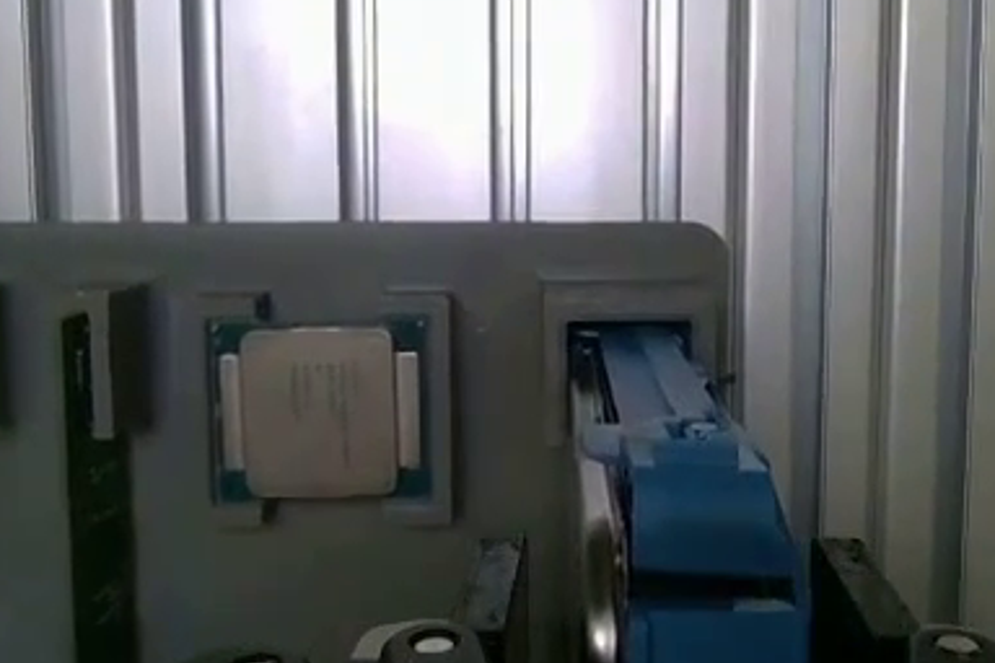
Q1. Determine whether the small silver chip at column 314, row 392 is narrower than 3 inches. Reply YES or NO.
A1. YES

